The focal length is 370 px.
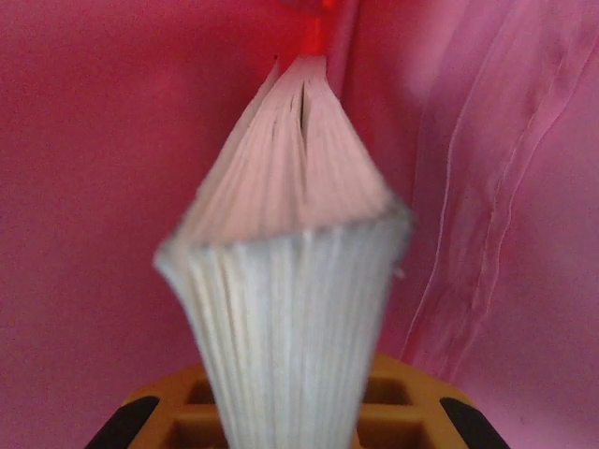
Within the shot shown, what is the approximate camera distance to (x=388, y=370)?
7.3 cm

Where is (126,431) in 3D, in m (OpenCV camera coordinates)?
(-0.025, 0.031, 0.054)

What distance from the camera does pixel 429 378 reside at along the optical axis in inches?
2.76

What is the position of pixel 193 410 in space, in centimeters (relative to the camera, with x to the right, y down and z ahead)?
(-1.7, 3.0, 5.9)

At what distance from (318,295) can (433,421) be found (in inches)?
1.13

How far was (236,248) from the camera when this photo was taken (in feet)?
0.155

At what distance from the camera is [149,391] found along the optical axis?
0.214 ft

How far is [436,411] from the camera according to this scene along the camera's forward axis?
0.059 metres

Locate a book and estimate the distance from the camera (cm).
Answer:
(290,281), 4.8 cm

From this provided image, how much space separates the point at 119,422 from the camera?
5.6cm

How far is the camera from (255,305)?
0.048 m

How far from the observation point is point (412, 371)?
0.237 feet
